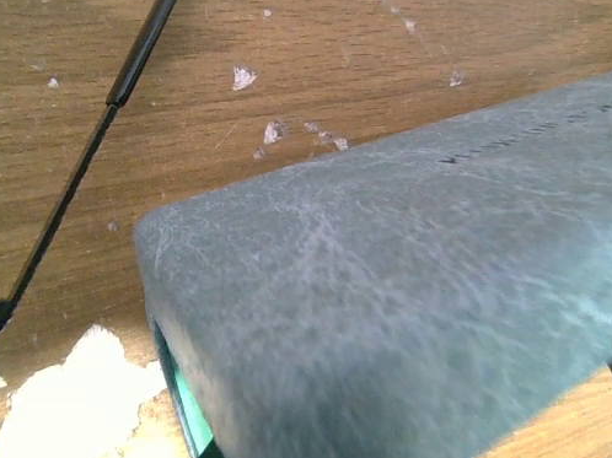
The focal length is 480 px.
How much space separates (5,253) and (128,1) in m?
0.059

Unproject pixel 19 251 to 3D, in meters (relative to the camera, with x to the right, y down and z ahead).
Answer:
(-0.060, 0.005, 0.099)

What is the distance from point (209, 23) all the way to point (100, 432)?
0.098 m

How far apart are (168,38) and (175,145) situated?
0.024 meters

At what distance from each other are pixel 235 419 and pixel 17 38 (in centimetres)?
8.9

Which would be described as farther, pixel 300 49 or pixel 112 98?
pixel 300 49

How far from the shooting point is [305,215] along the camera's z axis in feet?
0.218

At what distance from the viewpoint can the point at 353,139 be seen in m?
0.129

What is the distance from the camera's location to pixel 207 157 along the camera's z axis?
11.3 cm

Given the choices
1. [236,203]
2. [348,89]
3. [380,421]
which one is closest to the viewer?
[380,421]

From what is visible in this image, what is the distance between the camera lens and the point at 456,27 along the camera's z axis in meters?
0.138

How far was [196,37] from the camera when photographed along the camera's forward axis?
107 millimetres

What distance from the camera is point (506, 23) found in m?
0.146

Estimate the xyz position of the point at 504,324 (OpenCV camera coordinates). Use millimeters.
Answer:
(17, 8, 42)

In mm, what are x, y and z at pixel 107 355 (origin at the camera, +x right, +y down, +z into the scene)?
(-46, 29, 111)

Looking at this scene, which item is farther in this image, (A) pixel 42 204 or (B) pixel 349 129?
(B) pixel 349 129

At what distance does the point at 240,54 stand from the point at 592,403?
19.5cm

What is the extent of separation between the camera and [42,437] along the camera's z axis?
0.107 metres

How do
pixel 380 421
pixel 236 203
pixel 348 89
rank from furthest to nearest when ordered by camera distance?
pixel 348 89
pixel 236 203
pixel 380 421

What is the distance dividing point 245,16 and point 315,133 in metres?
0.033

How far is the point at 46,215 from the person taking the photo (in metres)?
0.100

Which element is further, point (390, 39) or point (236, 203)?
point (390, 39)

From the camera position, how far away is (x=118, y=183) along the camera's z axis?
0.347 feet
